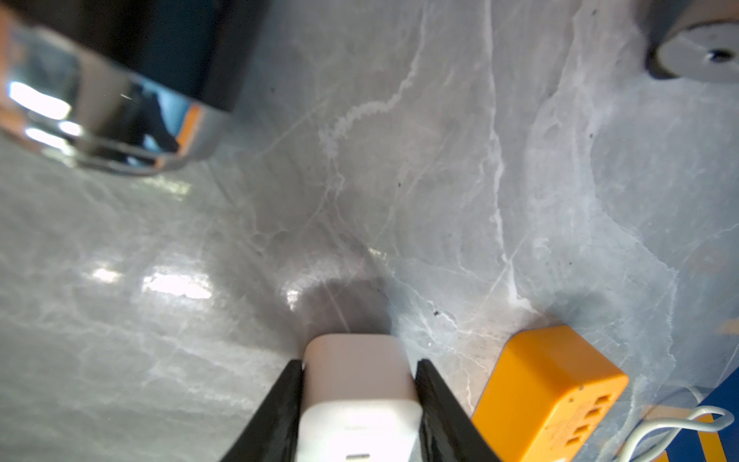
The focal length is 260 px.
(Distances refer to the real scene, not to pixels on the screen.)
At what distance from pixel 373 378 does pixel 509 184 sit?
3.17 inches

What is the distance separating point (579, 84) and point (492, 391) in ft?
0.474

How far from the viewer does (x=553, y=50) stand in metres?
0.080

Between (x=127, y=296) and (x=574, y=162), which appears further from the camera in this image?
(x=574, y=162)

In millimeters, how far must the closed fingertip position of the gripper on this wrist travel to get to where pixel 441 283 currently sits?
45

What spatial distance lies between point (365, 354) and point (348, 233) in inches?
1.60

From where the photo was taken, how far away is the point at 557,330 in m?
0.143

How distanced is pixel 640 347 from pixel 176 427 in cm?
29.8

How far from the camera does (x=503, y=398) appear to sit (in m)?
0.139

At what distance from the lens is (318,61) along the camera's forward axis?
0.064 metres

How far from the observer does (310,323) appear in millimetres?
95

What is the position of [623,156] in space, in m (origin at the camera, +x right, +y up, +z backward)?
(0.110, 0.028, -0.108)

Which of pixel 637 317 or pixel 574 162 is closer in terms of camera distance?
pixel 574 162

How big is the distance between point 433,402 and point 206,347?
0.076 meters

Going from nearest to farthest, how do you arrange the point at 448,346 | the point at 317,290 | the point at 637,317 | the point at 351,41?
1. the point at 351,41
2. the point at 317,290
3. the point at 448,346
4. the point at 637,317

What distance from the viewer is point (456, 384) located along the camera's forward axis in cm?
14.1

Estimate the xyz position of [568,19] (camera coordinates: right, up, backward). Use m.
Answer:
(0.062, 0.059, -0.078)

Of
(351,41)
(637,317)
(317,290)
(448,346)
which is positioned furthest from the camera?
(637,317)

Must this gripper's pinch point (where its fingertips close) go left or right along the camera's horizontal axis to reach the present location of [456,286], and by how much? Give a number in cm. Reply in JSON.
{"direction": "right", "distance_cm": 4.0}

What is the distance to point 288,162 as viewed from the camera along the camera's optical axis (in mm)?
71

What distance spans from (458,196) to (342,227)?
43mm

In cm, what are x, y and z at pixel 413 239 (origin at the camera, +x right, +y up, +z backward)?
(1.9, -0.4, -9.4)

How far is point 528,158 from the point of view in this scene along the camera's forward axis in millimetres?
94

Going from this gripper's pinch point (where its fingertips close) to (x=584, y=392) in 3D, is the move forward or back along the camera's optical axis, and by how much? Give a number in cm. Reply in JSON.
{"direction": "forward", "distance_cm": 2.1}

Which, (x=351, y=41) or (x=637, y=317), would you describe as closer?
(x=351, y=41)

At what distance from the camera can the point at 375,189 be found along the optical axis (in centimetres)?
8.2

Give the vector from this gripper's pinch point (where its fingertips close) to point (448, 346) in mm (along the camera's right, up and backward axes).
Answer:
(42, -4, -30)
